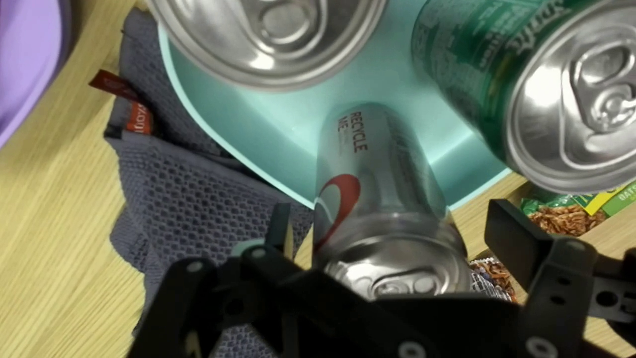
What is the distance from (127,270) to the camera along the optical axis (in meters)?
0.272

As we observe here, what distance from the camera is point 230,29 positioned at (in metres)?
0.085

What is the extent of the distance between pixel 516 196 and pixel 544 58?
0.175m

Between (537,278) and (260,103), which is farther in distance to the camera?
(260,103)

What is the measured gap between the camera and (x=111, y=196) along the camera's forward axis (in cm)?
23.7

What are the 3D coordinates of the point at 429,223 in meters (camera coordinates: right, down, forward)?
(0.037, 0.017, 0.124)

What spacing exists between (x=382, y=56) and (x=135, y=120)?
13.5 centimetres

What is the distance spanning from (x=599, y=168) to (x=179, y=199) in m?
0.184

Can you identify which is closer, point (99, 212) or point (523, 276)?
point (523, 276)

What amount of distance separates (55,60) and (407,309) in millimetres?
178

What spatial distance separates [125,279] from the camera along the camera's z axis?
0.276 metres

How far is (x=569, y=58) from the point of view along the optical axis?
0.282 feet

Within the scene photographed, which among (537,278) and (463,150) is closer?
(537,278)

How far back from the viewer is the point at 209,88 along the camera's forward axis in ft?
0.608

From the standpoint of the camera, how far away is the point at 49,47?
0.611ft

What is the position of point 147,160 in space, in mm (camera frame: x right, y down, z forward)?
(-94, -8, 195)

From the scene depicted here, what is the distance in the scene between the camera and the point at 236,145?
0.187m

